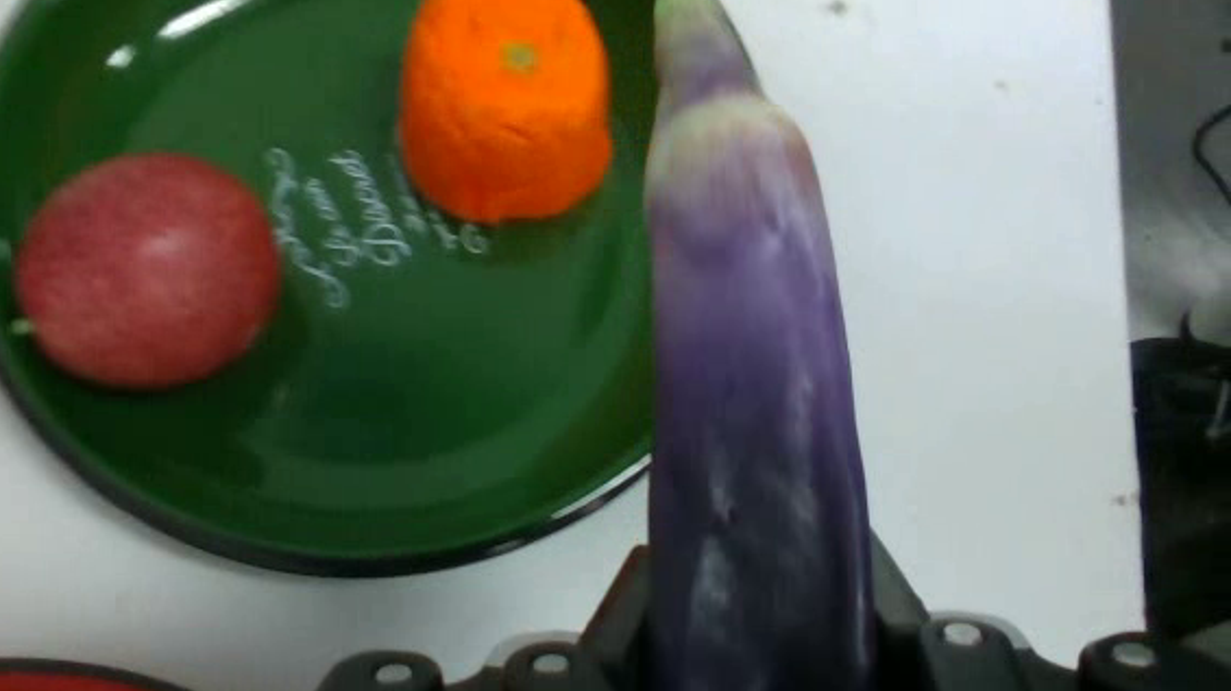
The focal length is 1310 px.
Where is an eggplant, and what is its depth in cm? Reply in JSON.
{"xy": [752, 454], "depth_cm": 15.8}
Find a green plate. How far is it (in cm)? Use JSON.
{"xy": [275, 430], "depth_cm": 34.8}
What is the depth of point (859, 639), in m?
0.155
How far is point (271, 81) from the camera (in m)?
0.377
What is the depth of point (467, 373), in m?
0.355
